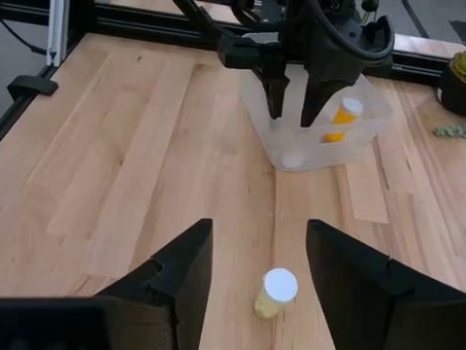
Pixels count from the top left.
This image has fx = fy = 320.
| fingertips to the white-capped bottle at x=278, y=292 | 15 centimetres |
